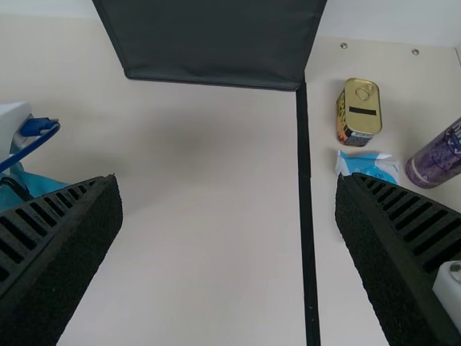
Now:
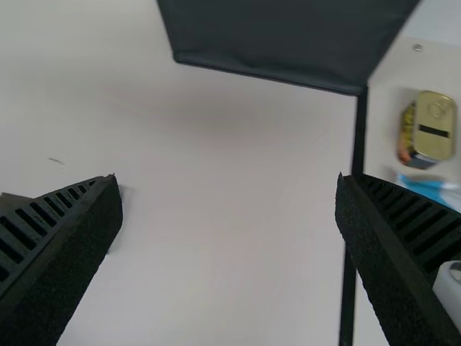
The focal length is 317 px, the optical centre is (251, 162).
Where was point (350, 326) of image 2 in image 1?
[314, 291]
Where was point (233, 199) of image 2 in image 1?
[194, 193]
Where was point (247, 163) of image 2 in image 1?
[204, 160]
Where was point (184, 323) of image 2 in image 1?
[159, 313]
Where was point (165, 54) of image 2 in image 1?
[118, 73]
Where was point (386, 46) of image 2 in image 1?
[310, 42]
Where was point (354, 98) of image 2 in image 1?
[294, 93]
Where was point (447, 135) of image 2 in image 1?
[375, 113]
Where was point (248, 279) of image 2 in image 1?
[216, 263]
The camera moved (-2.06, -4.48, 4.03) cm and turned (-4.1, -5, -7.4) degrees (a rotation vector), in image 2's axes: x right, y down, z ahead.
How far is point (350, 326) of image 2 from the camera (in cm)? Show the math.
Match in image 1: (314, 291)
Lens distortion: small
Corrected for the turn = (314, 291) rotated by (4.1, 5, 7.4) degrees = (325, 276)
Disparity in y = 276 - 326 = -50 px
Pixels from centre = 276 - 162 = 114 px
Depth = (focal length × move down - pixels from centre × move ahead) / disparity = (317 × (-4.48) - 114 × 4.03) / (-50) = (-1420.16 - 459.42) / (-50) = -1879.58 / (-50) = 37.6 cm
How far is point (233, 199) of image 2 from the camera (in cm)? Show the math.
Match in image 1: (194, 193)
Lens distortion: small
Corrected for the turn = (194, 193) rotated by (4.1, 5, 7.4) degrees = (220, 164)
Disparity in y = 164 - 199 = -35 px
Pixels from centre = 164 - 162 = 2 px
Depth = (focal length × move down - pixels from centre × move ahead) / disparity = (317 × (-4.48) - 2 × 4.03) / (-35) = (-1420.16 - 8.06) / (-35) = -1428.22 / (-35) = 40.8 cm
